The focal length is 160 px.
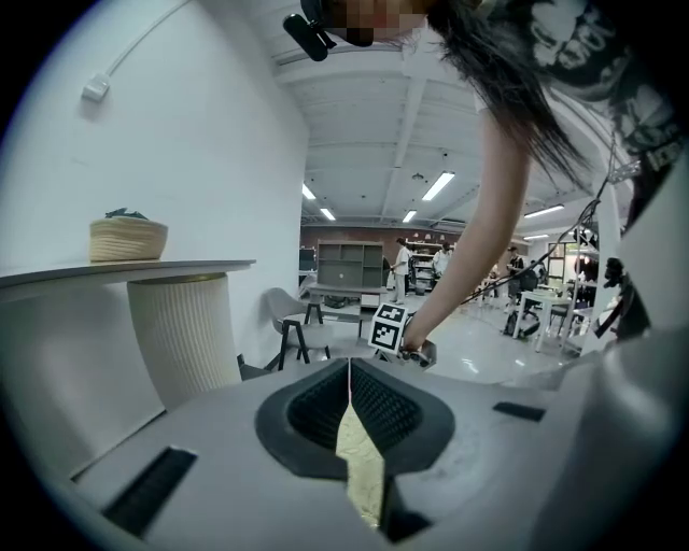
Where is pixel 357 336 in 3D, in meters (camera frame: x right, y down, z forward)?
(0.168, 0.784, 1.990)

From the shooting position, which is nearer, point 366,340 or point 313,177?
point 366,340

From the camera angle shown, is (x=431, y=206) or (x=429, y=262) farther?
(x=429, y=262)

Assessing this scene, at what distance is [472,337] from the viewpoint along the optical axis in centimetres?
206.2

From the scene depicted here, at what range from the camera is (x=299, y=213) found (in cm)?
185.9

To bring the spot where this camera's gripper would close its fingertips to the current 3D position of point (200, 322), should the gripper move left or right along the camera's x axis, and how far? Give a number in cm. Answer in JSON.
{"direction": "left", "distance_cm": 33.9}

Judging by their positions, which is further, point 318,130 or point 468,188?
point 468,188

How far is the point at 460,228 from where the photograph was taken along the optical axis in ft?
14.919

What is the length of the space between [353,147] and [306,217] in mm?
2658

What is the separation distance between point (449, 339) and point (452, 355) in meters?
0.445

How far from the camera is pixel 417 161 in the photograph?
2320mm

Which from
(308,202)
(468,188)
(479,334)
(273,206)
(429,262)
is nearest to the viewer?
(273,206)

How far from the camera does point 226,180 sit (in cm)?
76.2

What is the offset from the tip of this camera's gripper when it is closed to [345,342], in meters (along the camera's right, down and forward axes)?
(-0.005, 0.828, 1.903)

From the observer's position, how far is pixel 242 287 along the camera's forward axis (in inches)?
39.63

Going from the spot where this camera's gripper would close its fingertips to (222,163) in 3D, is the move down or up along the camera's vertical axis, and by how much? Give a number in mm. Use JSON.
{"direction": "up", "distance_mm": 704}

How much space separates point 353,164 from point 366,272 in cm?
204.5

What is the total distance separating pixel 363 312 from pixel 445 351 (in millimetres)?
1211

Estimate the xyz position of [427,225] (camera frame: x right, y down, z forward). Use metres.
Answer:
(2.589, -1.549, 4.618)

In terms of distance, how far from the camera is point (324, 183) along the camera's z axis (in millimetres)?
3437

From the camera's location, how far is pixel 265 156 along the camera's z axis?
1064mm

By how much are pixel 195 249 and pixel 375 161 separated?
2908 mm

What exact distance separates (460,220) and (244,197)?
232.80 inches

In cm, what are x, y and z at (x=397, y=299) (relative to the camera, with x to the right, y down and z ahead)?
(137.8, 64.4, 407.6)

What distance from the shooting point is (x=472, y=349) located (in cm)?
175.5

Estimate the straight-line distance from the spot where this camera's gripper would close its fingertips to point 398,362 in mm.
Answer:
247

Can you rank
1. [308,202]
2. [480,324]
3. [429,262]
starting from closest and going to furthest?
1. [480,324]
2. [308,202]
3. [429,262]
